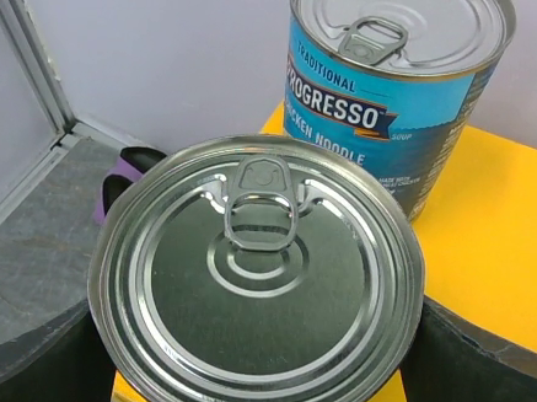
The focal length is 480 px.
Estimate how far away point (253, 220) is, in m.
0.119
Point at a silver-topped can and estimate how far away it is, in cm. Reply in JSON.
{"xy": [257, 273], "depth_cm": 11.6}
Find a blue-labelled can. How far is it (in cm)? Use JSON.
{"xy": [402, 33], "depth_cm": 17.9}
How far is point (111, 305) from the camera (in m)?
0.112
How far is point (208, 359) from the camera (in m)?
0.105
